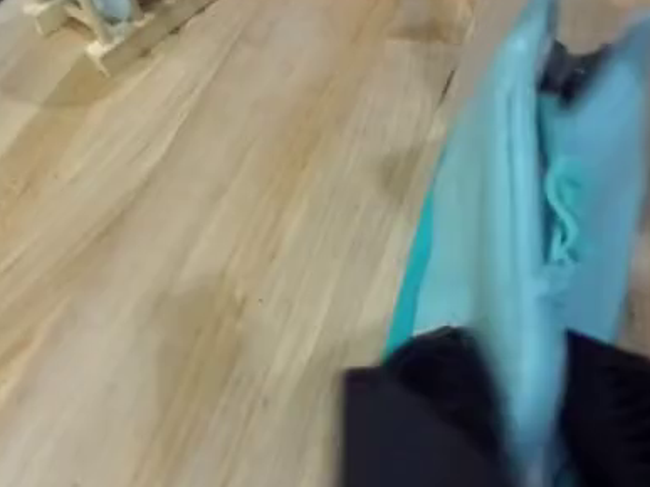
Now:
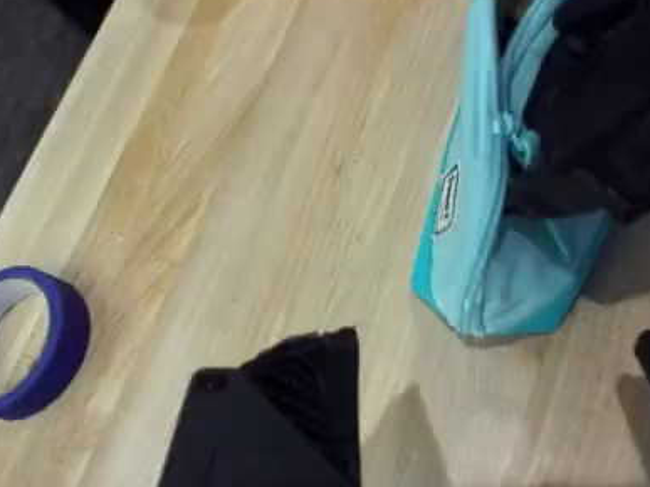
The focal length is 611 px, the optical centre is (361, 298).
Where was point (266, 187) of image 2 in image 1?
[136, 322]
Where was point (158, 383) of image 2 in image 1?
out of view
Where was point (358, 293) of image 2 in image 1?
[265, 480]
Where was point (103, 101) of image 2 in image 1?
out of view
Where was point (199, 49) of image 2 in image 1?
[55, 136]
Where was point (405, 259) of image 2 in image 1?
[331, 436]
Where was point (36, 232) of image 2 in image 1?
out of view
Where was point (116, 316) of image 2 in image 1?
out of view
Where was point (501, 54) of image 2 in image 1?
moved
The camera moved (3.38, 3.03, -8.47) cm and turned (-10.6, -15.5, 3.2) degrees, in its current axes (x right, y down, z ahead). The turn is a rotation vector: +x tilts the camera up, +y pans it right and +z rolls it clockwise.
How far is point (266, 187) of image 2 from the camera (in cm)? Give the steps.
In image 1: (136, 322)
Lens distortion: small
With the camera's turn undone = (136, 322) rotated by (10.6, 15.5, -3.2) degrees = (308, 217)
Parallax in x = 308 - 266 = 42 px
Pixels from centre = 308 - 361 = -53 px
Depth = (focal length × move right - pixels from centre × move ahead) / parallax = (611 × 3.38 - (-53) × (-8.47)) / 42 = (2065.18 - 448.91) / 42 = 1616.27 / 42 = 38.5 cm
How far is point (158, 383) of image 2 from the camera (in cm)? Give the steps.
In image 1: out of view, so can't triangulate
Estimated depth ≈ 36.1 cm
